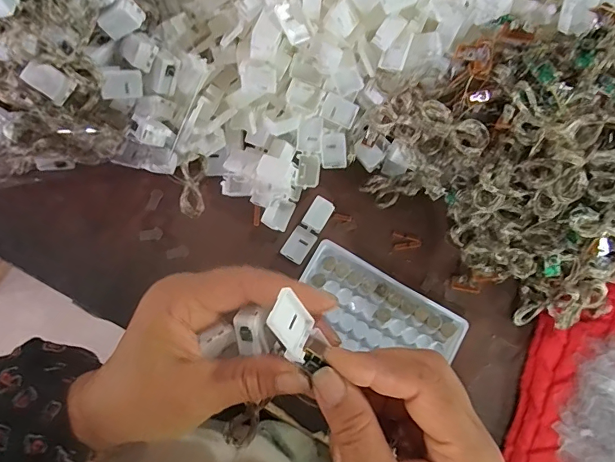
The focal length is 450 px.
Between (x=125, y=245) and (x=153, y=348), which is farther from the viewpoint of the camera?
(x=125, y=245)

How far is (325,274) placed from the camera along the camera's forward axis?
13.88 inches

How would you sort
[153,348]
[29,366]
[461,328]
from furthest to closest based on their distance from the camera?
[461,328] > [29,366] > [153,348]

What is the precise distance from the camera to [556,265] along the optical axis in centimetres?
31.7

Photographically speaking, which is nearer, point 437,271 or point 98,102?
point 98,102

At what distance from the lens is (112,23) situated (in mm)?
293

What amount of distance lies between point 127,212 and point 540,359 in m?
0.342

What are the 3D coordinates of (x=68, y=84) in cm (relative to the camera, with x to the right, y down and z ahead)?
(-15.7, -9.6, 29.3)

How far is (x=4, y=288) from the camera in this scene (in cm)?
104.0

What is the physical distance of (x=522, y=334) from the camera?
35.2cm

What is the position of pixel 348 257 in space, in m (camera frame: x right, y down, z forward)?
(0.033, 0.021, 0.357)

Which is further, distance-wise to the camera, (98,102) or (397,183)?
(397,183)

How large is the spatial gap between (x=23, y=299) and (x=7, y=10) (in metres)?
0.972

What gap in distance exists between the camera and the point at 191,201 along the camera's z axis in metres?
0.331

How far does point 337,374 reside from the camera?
0.204 metres

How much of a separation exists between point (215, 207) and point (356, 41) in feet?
0.539

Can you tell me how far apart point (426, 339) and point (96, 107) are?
0.298 m

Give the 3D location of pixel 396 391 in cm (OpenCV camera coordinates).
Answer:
(3.9, 7.0, 19.6)

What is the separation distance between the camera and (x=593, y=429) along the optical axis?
0.329 meters

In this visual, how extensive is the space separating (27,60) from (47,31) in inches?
0.87

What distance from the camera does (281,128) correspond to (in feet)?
1.103

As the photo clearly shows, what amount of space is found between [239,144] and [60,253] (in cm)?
16.4

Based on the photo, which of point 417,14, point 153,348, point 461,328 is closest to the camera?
point 153,348
